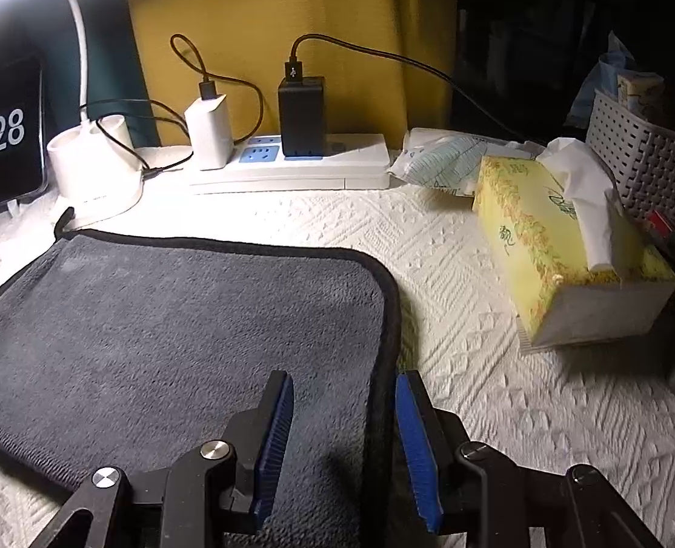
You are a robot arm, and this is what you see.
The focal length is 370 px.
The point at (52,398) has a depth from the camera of 16 centimeters.
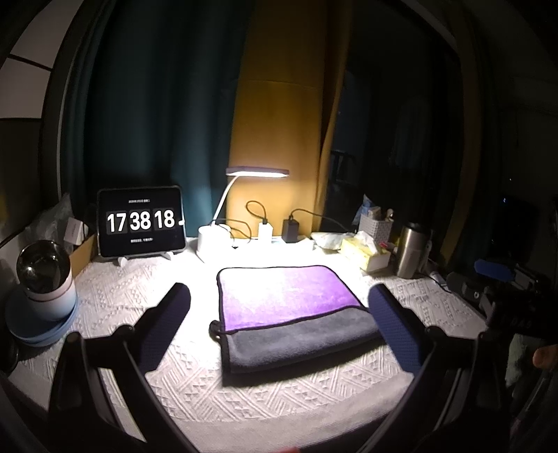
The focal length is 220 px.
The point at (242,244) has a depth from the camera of 66 centimeters.
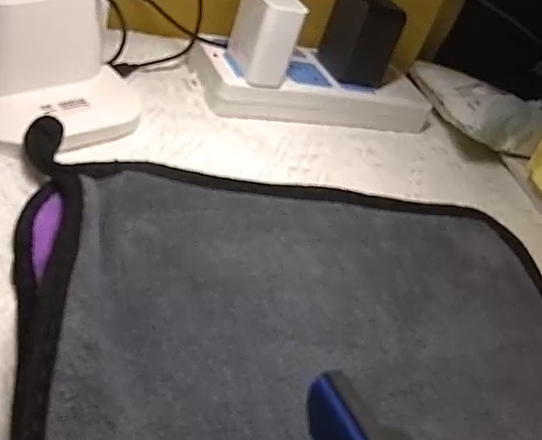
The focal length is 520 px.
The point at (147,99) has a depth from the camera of 32 centimeters.
